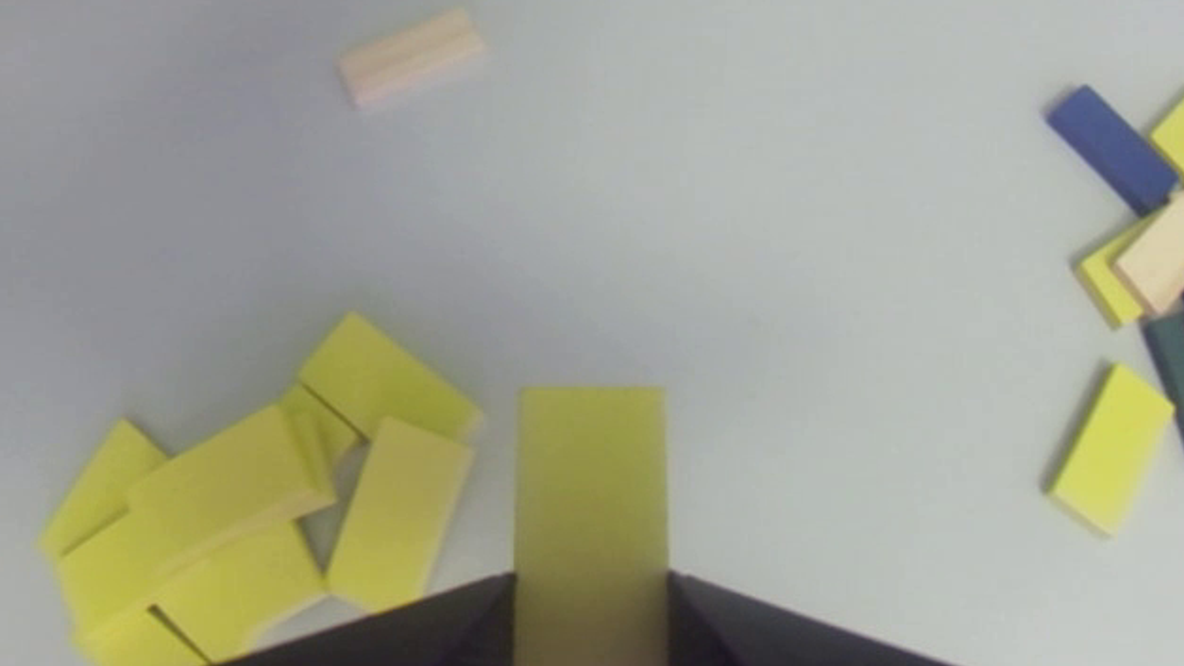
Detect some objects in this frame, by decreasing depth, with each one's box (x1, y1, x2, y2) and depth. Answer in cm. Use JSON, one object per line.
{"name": "natural wooden block", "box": [338, 8, 487, 109], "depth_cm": 22.8}
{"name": "blue block", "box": [1048, 85, 1176, 215], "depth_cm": 21.6}

